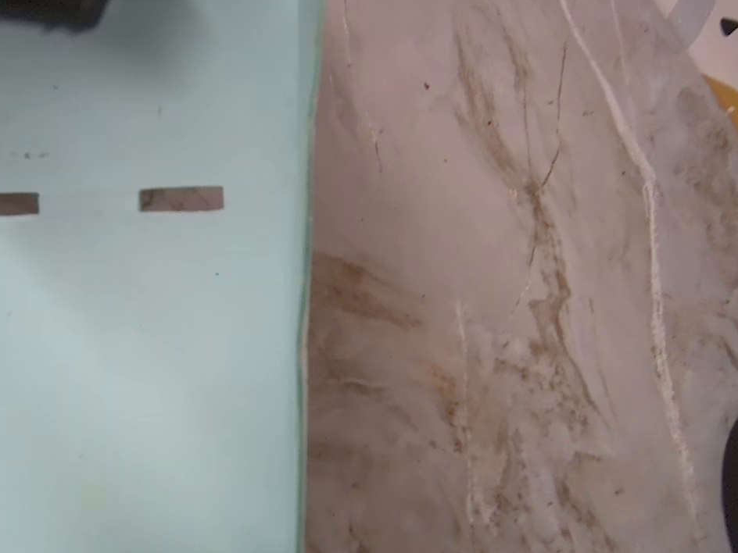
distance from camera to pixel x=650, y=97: 0.36 m
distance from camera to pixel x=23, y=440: 0.11 m
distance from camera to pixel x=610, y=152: 0.33 m
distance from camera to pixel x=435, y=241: 0.24 m
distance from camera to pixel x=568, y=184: 0.30 m
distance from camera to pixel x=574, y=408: 0.26 m
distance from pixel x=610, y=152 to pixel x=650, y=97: 0.06 m
